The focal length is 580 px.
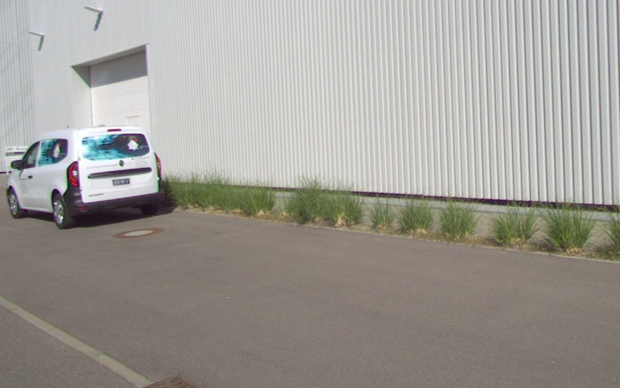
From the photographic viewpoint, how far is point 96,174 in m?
10.8

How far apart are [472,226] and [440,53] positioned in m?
4.02

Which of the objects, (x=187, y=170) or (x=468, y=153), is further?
(x=187, y=170)

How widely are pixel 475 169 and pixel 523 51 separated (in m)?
2.13

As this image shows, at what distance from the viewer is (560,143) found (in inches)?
334

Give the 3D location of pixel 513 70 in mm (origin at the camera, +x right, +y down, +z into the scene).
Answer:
(3337, -1953, 8982)

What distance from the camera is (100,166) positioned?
1087 cm

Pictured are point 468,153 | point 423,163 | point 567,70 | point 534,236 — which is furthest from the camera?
point 423,163

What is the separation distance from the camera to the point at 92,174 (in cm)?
1081

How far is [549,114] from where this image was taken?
8.59 meters

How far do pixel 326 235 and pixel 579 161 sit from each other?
3961mm

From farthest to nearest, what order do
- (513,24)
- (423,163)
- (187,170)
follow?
(187,170) → (423,163) → (513,24)

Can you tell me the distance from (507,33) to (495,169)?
2201mm

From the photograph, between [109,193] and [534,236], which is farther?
[109,193]

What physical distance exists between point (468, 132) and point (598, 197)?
2.50 metres

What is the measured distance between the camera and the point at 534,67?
8.68m

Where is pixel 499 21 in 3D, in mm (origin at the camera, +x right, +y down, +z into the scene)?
(3157, -2774, 9100)

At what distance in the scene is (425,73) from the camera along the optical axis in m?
10.3

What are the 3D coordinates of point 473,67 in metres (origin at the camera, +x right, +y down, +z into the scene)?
(2.83, -2.12, 9.57)

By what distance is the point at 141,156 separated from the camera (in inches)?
449

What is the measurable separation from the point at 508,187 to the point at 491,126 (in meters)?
1.03

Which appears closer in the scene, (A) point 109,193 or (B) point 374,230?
(B) point 374,230

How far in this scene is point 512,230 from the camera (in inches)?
263
